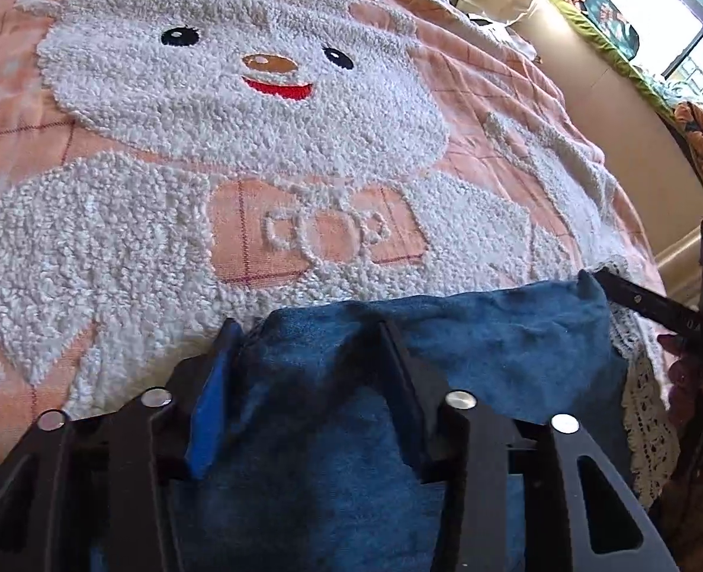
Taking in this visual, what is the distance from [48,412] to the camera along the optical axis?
0.059m

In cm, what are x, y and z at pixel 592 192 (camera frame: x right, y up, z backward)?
(27.5, 9.3, -33.6)

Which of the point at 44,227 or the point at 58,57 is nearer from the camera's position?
the point at 44,227

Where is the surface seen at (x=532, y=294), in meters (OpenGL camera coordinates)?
(0.098, -0.007, -0.179)

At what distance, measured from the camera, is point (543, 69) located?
1325 mm

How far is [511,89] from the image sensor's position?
372 millimetres

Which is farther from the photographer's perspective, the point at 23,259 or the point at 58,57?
the point at 58,57

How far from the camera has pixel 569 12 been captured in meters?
1.125

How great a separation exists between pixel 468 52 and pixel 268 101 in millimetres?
305

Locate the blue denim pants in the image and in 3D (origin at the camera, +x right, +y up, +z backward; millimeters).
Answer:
(509,358), at (68, -32, -145)

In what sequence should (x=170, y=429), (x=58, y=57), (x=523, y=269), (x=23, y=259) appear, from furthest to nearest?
1. (x=523, y=269)
2. (x=58, y=57)
3. (x=23, y=259)
4. (x=170, y=429)

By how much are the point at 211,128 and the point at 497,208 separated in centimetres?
18.6

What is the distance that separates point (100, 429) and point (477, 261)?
185mm

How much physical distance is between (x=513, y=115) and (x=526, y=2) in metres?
1.453

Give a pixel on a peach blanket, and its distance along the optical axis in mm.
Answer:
(11, 149), 93 mm

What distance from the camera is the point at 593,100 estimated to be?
1.225 meters

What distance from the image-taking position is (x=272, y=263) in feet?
0.447

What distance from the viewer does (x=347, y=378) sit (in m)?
0.112

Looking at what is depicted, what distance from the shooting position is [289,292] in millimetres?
135
